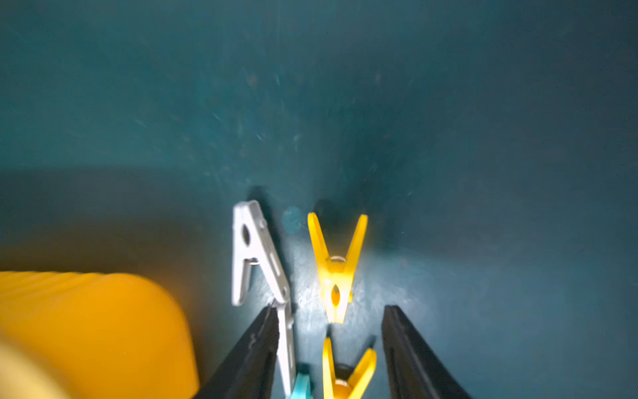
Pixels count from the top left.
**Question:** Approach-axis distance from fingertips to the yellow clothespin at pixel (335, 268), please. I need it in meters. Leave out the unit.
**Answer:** 0.030

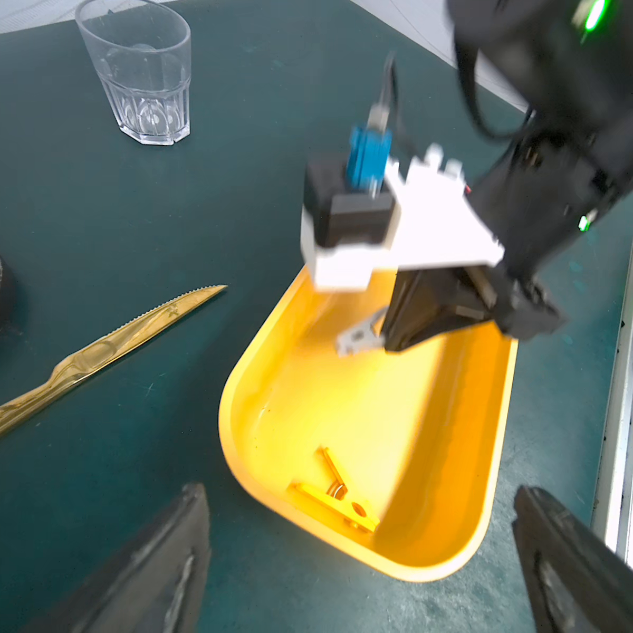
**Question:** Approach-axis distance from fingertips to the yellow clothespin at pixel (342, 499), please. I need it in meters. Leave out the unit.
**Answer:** 0.091

